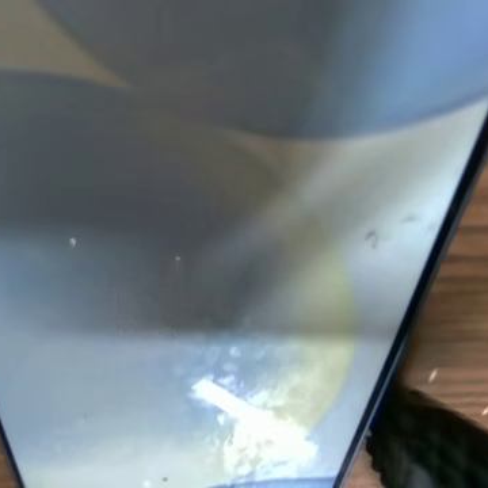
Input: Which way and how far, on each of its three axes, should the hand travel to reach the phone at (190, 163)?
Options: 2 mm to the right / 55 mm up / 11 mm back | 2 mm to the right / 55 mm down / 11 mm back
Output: 2 mm to the right / 55 mm up / 11 mm back
